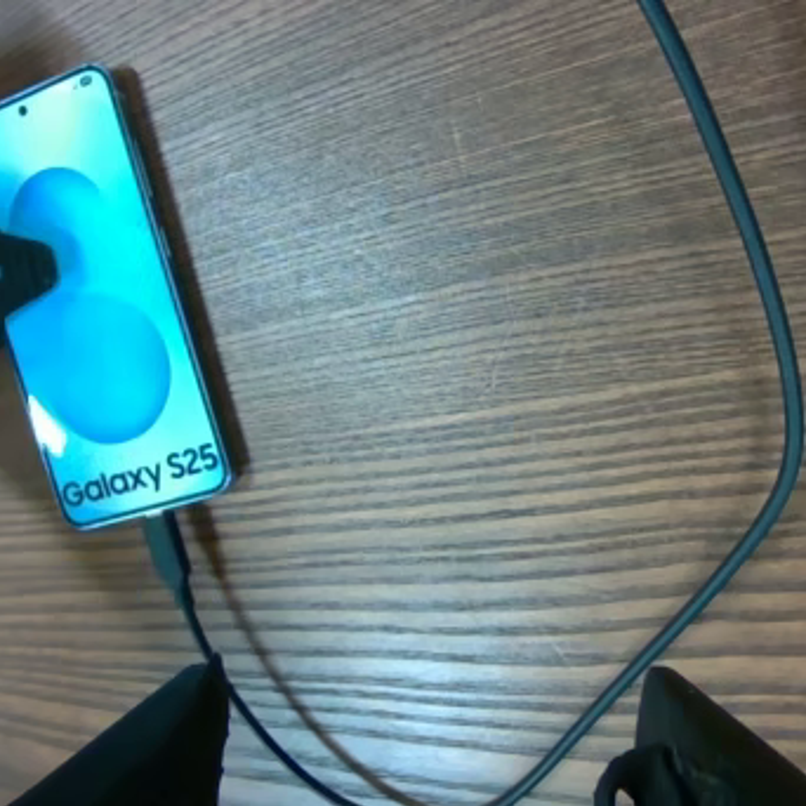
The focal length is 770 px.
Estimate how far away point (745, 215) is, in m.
0.168
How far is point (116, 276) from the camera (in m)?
0.252
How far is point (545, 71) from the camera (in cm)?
18.5
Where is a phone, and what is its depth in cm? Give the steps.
Location: (43, 156)
Opposite edges: (23, 92), (155, 510)
Apparent span = sqrt((155 - 23)**2 + (510 - 92)**2) = 438 px
Actual span ~ 14.5 cm
Depth = focal length * actual span / apparent span = 770 * 14.5 / 438 = 25.5 cm
